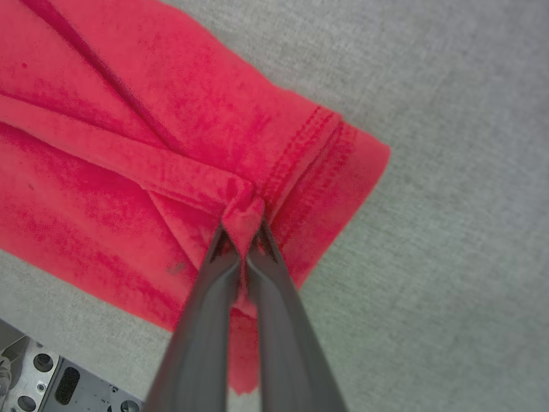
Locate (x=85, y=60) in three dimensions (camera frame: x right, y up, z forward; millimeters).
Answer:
(-72, 56, 99)

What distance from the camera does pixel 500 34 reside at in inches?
4.33

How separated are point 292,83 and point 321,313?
0.308 feet

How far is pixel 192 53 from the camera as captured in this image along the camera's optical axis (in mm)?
100

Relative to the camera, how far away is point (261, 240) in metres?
0.093

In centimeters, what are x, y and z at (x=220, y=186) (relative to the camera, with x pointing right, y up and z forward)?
(-1.9, 0.7, 10.1)

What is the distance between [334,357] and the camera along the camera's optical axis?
129mm

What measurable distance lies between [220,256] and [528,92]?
0.127 metres

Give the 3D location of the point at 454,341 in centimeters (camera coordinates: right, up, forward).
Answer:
(7.5, -5.7, 12.8)

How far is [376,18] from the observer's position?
106 millimetres

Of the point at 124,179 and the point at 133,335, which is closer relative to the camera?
the point at 124,179

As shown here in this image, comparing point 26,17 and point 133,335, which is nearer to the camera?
point 26,17

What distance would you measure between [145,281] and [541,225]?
6.31 inches

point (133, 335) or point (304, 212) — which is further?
point (133, 335)

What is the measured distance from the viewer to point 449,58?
0.110 m

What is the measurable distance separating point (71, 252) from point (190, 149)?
0.073 metres

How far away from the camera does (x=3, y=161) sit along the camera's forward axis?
4.19 inches

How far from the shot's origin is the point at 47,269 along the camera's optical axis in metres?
0.119

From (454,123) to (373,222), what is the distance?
0.152 ft

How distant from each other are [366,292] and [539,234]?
70mm

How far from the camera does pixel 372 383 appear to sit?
132mm
